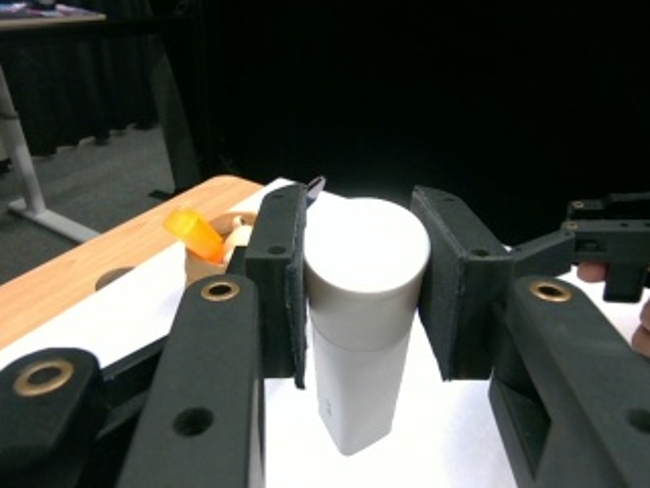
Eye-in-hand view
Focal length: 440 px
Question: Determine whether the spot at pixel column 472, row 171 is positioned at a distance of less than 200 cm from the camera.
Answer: Yes.

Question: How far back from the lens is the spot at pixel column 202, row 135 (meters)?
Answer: Looks like 1.425 m.

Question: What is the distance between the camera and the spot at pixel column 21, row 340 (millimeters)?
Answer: That's 322 mm.

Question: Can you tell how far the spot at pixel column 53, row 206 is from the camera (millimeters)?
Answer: It's about 1763 mm away.

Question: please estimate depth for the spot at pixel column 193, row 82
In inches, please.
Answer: Approximately 53.0 in.

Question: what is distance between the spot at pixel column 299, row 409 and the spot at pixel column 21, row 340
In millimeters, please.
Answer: Around 212 mm.

